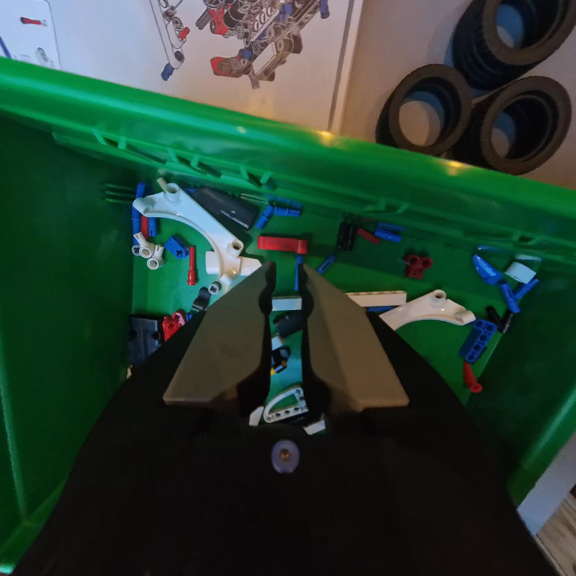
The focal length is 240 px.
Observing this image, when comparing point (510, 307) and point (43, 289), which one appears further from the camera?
point (510, 307)

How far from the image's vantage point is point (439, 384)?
6.8 centimetres

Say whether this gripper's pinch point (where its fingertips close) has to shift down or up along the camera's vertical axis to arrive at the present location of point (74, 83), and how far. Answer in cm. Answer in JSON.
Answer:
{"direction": "up", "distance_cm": 2.8}

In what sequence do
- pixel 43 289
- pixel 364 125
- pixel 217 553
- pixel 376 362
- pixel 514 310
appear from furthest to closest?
pixel 514 310
pixel 364 125
pixel 43 289
pixel 376 362
pixel 217 553

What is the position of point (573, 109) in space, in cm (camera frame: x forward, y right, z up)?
(13.3, 15.7, 9.9)

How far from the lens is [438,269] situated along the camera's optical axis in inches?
6.29

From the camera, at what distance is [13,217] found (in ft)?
0.31

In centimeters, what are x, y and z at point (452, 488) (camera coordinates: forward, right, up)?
(4.6, 3.1, -3.8)

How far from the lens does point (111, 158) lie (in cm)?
11.5

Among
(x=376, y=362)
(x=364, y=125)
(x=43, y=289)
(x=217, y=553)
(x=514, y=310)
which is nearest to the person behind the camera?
(x=217, y=553)

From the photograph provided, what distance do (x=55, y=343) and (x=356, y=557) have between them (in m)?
0.15

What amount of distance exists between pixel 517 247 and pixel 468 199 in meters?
0.07

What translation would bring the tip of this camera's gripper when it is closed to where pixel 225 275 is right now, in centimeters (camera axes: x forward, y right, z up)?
(-0.6, -3.8, -0.7)

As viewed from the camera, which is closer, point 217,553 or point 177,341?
point 217,553

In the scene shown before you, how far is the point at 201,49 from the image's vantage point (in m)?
0.12

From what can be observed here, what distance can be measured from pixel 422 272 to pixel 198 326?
137 millimetres

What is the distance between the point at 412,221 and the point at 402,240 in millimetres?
57

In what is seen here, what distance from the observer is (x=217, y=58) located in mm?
121

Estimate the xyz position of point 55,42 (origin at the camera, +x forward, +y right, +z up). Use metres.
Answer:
(0.124, -0.119, 0.126)

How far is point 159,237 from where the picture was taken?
6.29 inches

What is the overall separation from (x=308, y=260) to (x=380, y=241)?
0.05 meters

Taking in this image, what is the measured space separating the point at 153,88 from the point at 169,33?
2.5 cm

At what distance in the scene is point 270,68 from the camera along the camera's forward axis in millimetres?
122

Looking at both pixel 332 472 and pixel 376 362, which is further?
pixel 376 362

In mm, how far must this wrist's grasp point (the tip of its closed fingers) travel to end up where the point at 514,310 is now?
154

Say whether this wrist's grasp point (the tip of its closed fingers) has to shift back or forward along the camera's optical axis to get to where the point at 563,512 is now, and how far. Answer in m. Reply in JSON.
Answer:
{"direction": "forward", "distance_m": 0.326}

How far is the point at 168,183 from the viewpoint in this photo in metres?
0.14
